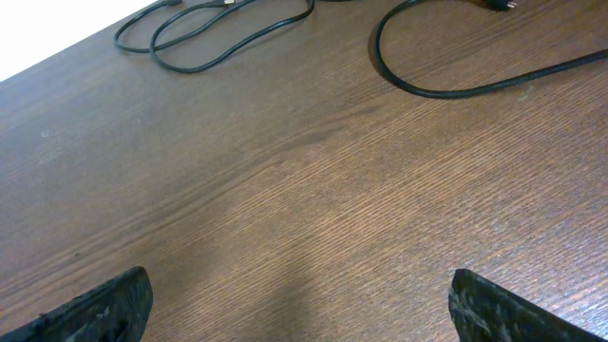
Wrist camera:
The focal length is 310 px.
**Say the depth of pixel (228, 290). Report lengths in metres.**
Maybe 0.220 metres.

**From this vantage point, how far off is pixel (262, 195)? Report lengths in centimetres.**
Close to 25.6 centimetres.

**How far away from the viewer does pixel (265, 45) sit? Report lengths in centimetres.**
Roughly 36.7 centimetres from the viewpoint.

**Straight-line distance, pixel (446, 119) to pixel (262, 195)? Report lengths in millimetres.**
Roughly 164 millimetres in a straight line.

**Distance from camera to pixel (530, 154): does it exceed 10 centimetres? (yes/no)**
Yes.

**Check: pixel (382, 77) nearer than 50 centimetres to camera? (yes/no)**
Yes.

